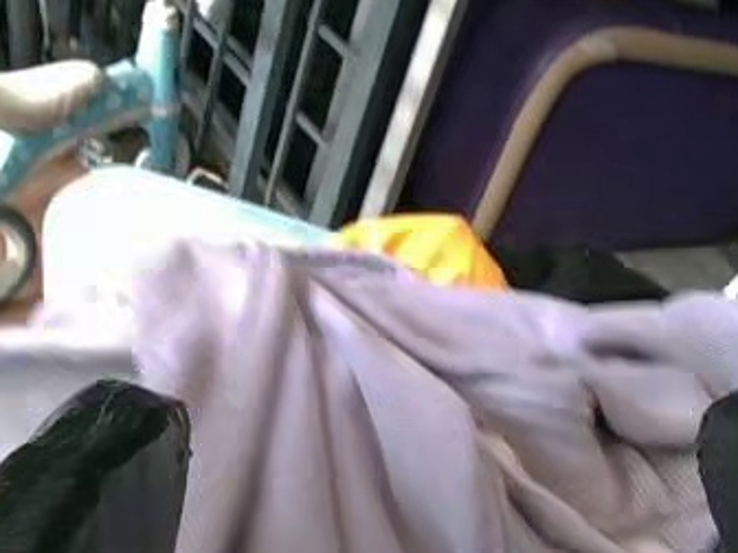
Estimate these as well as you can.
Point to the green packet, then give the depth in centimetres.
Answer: Not visible.
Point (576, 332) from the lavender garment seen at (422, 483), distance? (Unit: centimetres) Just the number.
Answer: 9.2
